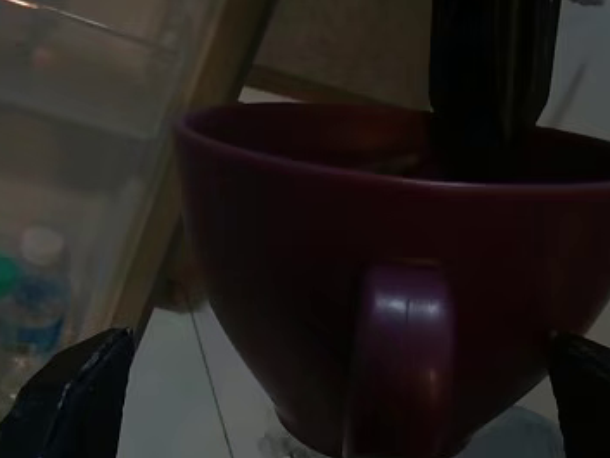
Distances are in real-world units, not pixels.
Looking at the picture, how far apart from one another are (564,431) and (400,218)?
38mm

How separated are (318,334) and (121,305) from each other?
410 mm

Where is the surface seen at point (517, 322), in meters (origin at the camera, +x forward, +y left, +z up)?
(0.110, -0.033, -0.015)

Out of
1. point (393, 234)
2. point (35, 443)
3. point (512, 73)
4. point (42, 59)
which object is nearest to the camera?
point (35, 443)

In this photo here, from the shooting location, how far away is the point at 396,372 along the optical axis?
91 mm

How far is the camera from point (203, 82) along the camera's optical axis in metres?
0.43

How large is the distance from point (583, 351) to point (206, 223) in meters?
0.06

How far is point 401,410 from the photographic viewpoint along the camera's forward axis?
9.2 centimetres

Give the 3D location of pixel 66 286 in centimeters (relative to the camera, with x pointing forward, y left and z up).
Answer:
(49.8, 16.9, -4.1)

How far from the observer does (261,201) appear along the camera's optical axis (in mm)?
109

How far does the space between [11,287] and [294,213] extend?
42.8 cm

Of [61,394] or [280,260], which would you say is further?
[280,260]

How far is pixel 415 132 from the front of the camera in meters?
0.19

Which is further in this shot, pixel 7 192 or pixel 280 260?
pixel 7 192

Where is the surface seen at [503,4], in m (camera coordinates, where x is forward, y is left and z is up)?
(0.169, -0.046, 0.052)

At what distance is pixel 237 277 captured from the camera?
0.12 meters

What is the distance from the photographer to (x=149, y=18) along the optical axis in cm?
42.9

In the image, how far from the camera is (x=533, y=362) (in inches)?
4.68

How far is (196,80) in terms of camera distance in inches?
17.07

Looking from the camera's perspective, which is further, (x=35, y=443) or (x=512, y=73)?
(x=512, y=73)

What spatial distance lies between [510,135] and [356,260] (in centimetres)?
9.1

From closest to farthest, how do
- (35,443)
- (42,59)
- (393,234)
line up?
1. (35,443)
2. (393,234)
3. (42,59)

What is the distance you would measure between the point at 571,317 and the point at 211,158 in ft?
0.21
